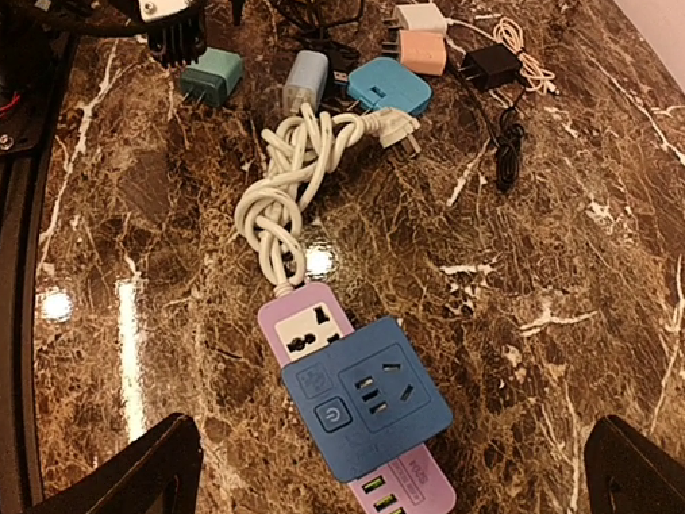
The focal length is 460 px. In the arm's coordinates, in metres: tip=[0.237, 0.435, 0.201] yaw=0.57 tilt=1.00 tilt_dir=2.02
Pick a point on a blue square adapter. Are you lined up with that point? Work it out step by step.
Blue square adapter: pixel (369, 402)
Where the gripper would land, going straight down: (352, 456)
Offset right in the image ≈ 0.006 m
Offset up in the image ≈ 0.025 m
Image right, in the arm's axes = (cos(yaw), sin(yaw)) = (cos(0.57), sin(0.57)) = (0.842, 0.540)
Image up, in the arm's axes = (-sin(yaw), cos(yaw)) = (-0.540, 0.842)
Move = offset right · image right + offset up · image up = 0.006 · (0.842, 0.540) + 0.025 · (-0.540, 0.842) = (-0.008, 0.024) m
Target = tip + move = (0.237, 0.435) + (-0.008, 0.024) = (0.229, 0.459) m
Distance to move = √((-0.008)² + 0.024²) = 0.025 m
Lined up (within 0.02 m)? 0.025 ≥ 0.02, so no
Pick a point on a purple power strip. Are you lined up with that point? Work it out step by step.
Purple power strip: pixel (414, 476)
Where the gripper would land, going straight down: (352, 456)
Offset right in the image ≈ 0.040 m
Offset up in the image ≈ -0.010 m
Image right, in the arm's axes = (cos(yaw), sin(yaw)) = (cos(0.57), sin(0.57)) = (0.842, 0.540)
Image up, in the arm's axes = (-sin(yaw), cos(yaw)) = (-0.540, 0.842)
Move = offset right · image right + offset up · image up = 0.040 · (0.842, 0.540) + (-0.010) · (-0.540, 0.842) = (0.039, 0.013) m
Target = tip + move = (0.237, 0.435) + (0.039, 0.013) = (0.276, 0.448) m
Distance to move = √(0.039² + 0.013²) = 0.041 m
Lined up (within 0.02 m)? 0.041 ≥ 0.02, so no
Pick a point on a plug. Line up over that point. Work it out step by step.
Plug: pixel (210, 80)
Where the gripper would land, going straight down: (352, 456)
Offset right in the image ≈ -0.125 m
Offset up in the image ≈ 0.270 m
Image right, in the arm's axes = (cos(yaw), sin(yaw)) = (cos(0.57), sin(0.57)) = (0.842, 0.540)
Image up, in the arm's axes = (-sin(yaw), cos(yaw)) = (-0.540, 0.842)
Move = offset right · image right + offset up · image up = -0.125 · (0.842, 0.540) + 0.270 · (-0.540, 0.842) = (-0.251, 0.160) m
Target = tip + move = (0.237, 0.435) + (-0.251, 0.160) = (-0.014, 0.595) m
Distance to move = √((-0.251)² + 0.160²) = 0.298 m
Already lined up (within 0.02 m)? 0.298 ≥ 0.02, so no
